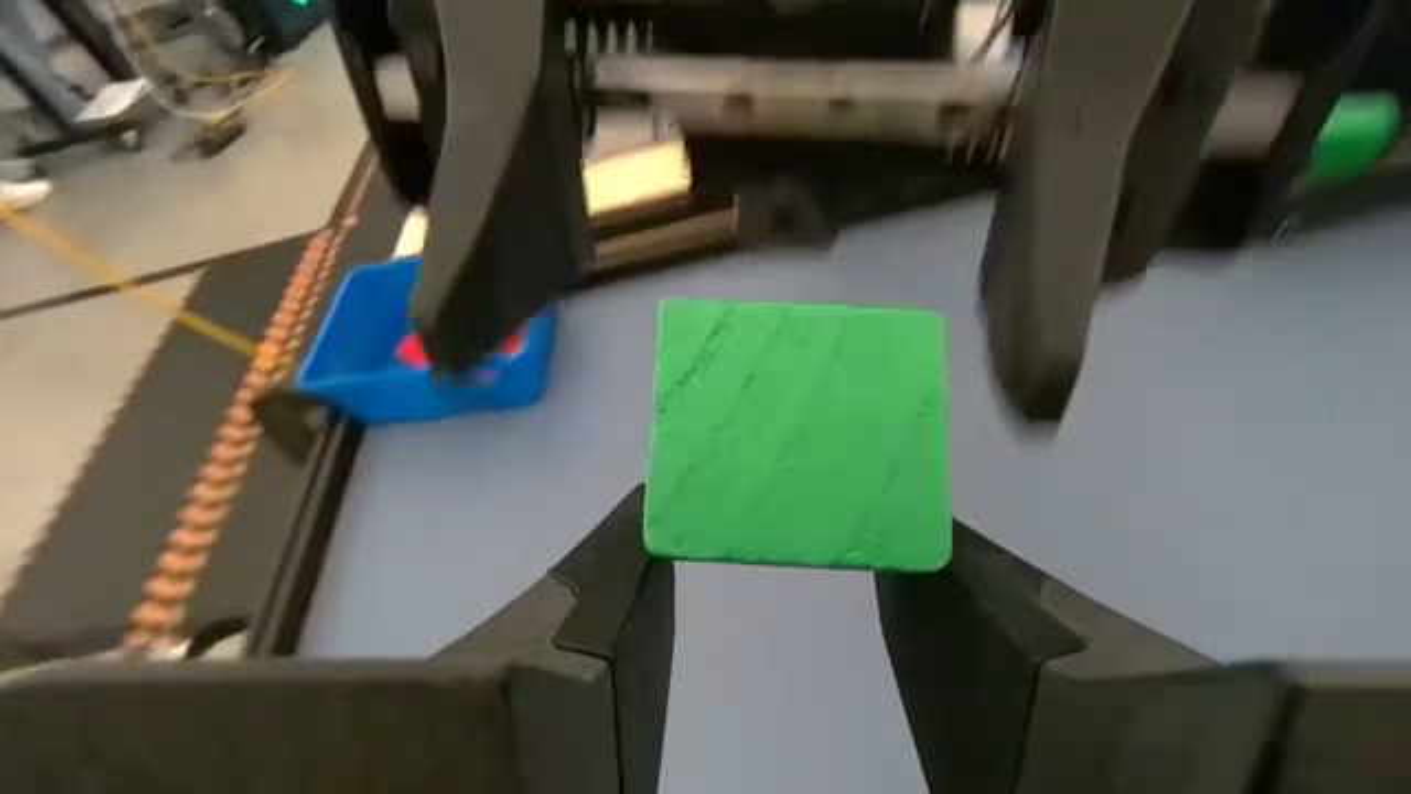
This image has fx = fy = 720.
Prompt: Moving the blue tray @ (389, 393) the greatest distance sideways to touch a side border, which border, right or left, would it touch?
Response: right

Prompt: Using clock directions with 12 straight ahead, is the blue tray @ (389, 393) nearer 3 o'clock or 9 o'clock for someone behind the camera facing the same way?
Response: 9 o'clock

